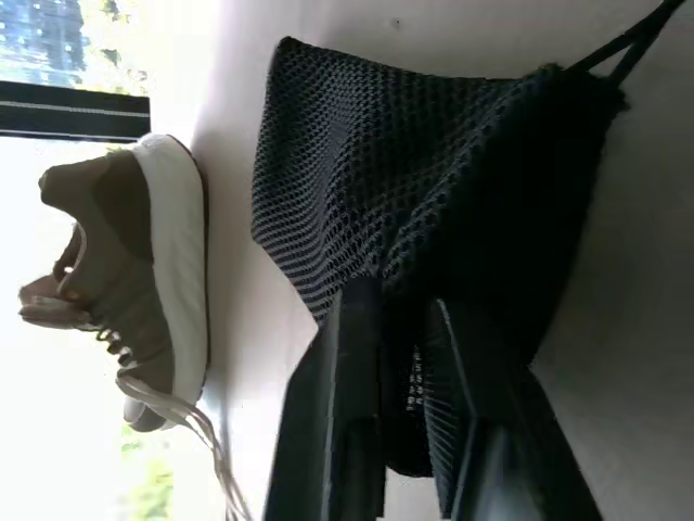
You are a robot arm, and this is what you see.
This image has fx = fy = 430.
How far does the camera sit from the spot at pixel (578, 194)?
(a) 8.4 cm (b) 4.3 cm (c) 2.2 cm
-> a
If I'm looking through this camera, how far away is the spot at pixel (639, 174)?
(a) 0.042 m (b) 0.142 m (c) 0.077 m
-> c
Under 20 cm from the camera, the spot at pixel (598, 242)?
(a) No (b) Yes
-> b
